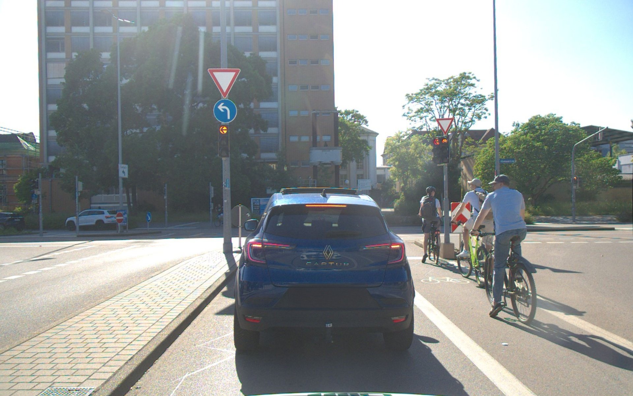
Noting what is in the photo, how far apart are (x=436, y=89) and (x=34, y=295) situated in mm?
65339

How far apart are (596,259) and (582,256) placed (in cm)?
52

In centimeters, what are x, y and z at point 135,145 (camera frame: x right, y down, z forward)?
(-1686, -425, 4828)

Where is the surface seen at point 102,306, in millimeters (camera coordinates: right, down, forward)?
(-2830, 1365, 6865)

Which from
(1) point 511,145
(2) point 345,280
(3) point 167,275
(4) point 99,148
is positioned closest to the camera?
(2) point 345,280

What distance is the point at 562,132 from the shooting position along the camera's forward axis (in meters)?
42.0

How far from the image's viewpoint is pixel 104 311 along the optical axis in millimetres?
6615

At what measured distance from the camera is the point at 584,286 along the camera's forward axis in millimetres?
9260

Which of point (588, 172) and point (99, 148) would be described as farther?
point (99, 148)

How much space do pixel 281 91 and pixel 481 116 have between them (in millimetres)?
29007

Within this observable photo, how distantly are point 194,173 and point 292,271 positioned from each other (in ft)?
155

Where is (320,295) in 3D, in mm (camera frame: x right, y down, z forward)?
(-11, 881, 4870)

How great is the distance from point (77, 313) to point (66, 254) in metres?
11.2

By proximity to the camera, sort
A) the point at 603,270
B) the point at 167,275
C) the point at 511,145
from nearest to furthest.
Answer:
the point at 167,275 → the point at 603,270 → the point at 511,145

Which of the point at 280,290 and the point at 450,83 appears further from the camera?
the point at 450,83

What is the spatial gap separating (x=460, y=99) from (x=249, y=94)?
3108 cm

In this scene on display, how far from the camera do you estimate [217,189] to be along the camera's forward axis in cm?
5338

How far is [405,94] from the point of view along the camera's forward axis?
68355 mm

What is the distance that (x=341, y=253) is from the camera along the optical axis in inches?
191

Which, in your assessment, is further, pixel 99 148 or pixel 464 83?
pixel 464 83

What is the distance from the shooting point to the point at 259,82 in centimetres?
5541

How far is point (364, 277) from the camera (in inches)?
192

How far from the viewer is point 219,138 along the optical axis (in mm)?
54939
